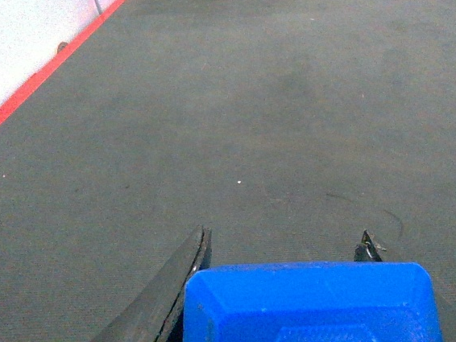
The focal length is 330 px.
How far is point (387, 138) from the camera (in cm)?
47.8
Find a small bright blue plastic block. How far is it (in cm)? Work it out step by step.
Position in the image: (297, 302)
Edges: (185, 302), (434, 302)
Apparent size = 434 - 185 = 249 px
True size ≈ 4.7 cm
Distance from the camera = focal length * true size / apparent size = 330 * 4.7 / 249 = 6.2 cm
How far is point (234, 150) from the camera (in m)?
0.479
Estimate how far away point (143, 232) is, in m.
0.376
